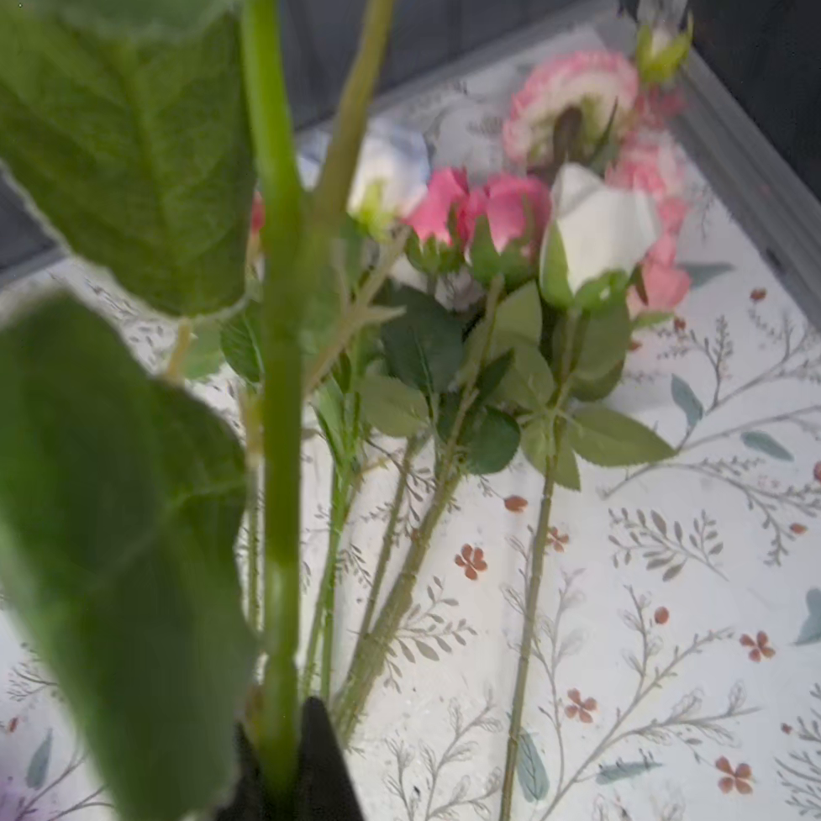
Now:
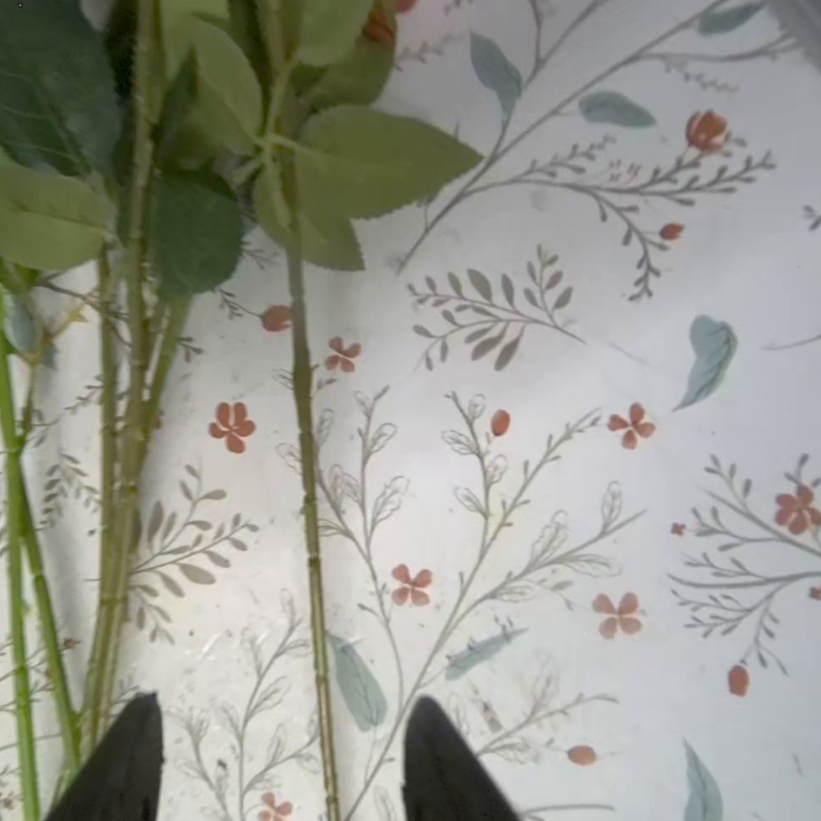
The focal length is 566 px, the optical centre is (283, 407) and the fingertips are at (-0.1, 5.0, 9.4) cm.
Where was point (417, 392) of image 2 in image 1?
[604, 577]
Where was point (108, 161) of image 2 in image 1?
[445, 390]
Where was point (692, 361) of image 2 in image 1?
[806, 616]
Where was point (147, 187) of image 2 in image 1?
[469, 412]
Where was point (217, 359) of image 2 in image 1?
[468, 516]
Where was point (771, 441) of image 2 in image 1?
out of view
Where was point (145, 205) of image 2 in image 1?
[466, 421]
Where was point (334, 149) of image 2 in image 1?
[589, 425]
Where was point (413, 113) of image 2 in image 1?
[631, 412]
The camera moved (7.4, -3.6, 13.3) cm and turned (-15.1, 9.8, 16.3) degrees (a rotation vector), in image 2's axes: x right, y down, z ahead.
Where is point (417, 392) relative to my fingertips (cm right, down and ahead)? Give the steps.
Same point in image 1: (604, 577)
Lens distortion: small
Corrected for the turn = (604, 577) rotated by (15.1, -9.8, -16.3) degrees = (492, 344)
Disparity in x = 492 - 417 = 75 px
Pixels from centre = 492 - 283 = 209 px
Depth = (focal length * move right - pixels from centre * move ahead) / disparity = (566 * 7.4 - 209 * 13.3) / 75 = (4188.4 - 2779.7) / 75 = 1408.7 / 75 = 18.8 cm
Right of the camera = (x - centre x) * depth / focal length = (417 - 283) * 18.8 / 566 = 4.5 cm
Down from the camera = (y - centre y) * depth / focal length = (392 - 407) * 18.8 / 566 = -0.5 cm
Offset = (right, down, depth) - fingertips = (4.5, -0.5, 18.8) - (-0.1, 5.0, 9.4) = (4.6, -5.5, 9.4) cm
Between the fingers? no
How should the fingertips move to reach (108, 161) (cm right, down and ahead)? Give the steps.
Same point in image 1: (445, 390)
Lens distortion: small
Corrected for the turn = (445, 390) rotated by (15.1, -9.8, -16.3) degrees = (318, 208)
Disparity in x = 318 - 108 = 210 px
Pixels from centre = 318 - 283 = 35 px
Depth = (focal length * move right - pixels from centre * move ahead) / disparity = (566 * 7.4 - 35 * 13.3) / 210 = (4188.4 - 465.5) / 210 = 3722.9 / 210 = 17.7 cm
Right of the camera: about -5.5 cm
Down from the camera: about -7.2 cm
Offset = (right, down, depth) - fingertips = (-5.5, -7.2, 17.7) - (-0.1, 5.0, 9.4) = (-5.4, -12.2, 8.3) cm
Between the fingers? no
